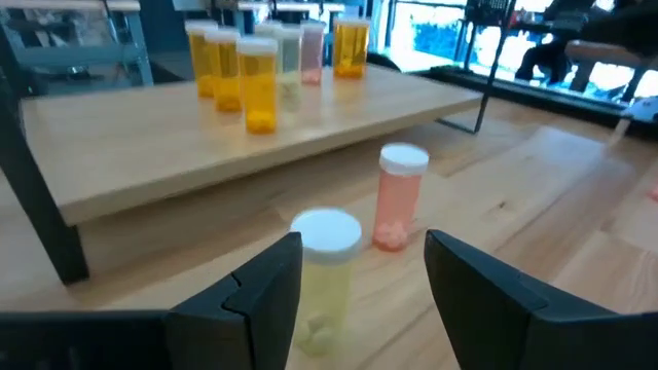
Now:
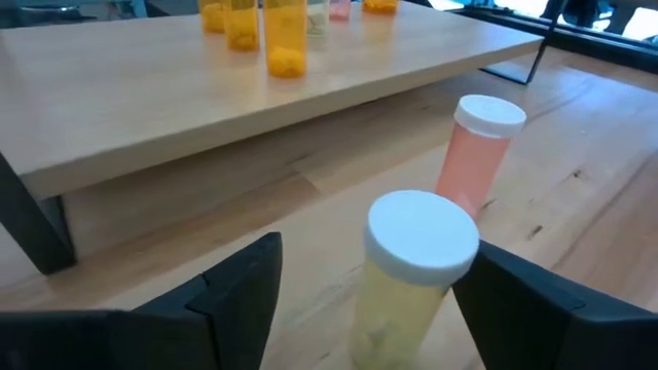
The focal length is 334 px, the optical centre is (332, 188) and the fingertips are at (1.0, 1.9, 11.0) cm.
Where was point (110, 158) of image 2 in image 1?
[121, 194]
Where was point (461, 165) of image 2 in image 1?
[389, 198]
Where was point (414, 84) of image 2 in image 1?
[368, 136]
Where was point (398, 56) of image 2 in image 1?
[360, 112]
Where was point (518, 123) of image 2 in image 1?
[423, 164]
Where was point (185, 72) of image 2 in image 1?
[181, 130]
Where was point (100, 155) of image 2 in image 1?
[114, 192]
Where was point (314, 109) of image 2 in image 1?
[285, 156]
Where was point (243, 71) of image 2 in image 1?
[228, 128]
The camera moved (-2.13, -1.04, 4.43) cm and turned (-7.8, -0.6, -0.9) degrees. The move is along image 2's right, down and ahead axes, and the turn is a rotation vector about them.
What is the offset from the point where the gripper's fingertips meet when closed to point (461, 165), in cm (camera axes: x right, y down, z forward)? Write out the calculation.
In image 1: (389, 198)
Lens distortion: small
Without the rotation = (389, 198) rotated by (7.8, 0.6, 0.9) degrees = (393, 153)
Parallax in x = 393 - 461 = -68 px
Pixels from centre = 393 - 332 = 61 px
Depth = (focal length * move right - pixels from centre * move ahead) / parallax = (334 * (-2.13) - 61 * 4.43) / (-68) = (-711.42 - 270.23) / (-68) = -981.65 / (-68) = 14.4 cm
Right of the camera = (x - centre x) * depth / focal length = (461 - 332) * 14.4 / 334 = 5.6 cm
Down from the camera = (y - centre y) * depth / focal length = (165 - 188) * 14.4 / 334 = -1.0 cm
Offset = (right, down, depth) - fingertips = (5.6, -1.0, 14.4) - (1.0, 1.9, 11.0) = (4.6, -2.9, 3.4) cm
Between the fingers? no
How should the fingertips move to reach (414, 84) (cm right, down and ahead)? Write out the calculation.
In image 1: (368, 136)
Lens distortion: small
Without the rotation = (368, 136) rotated by (7.8, 0.6, 0.9) degrees = (374, 89)
Parallax in x = 374 - 414 = -40 px
Pixels from centre = 374 - 332 = 42 px
Depth = (focal length * move right - pixels from centre * move ahead) / parallax = (334 * (-2.13) - 42 * 4.43) / (-40) = (-711.42 - 186.06) / (-40) = -897.48 / (-40) = 22.4 cm
Right of the camera = (x - centre x) * depth / focal length = (414 - 332) * 22.4 / 334 = 5.5 cm
Down from the camera = (y - centre y) * depth / focal length = (84 - 188) * 22.4 / 334 = -7.0 cm
Offset = (right, down, depth) - fingertips = (5.5, -7.0, 22.4) - (1.0, 1.9, 11.0) = (4.5, -8.9, 11.4) cm
Between the fingers? no
